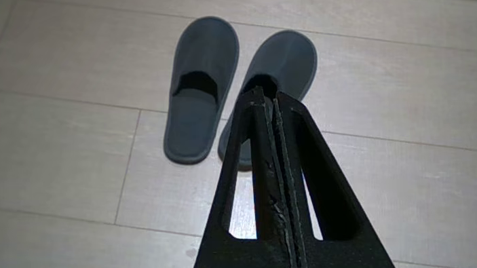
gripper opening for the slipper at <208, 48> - 9.7 cm
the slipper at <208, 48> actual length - 26.8 cm
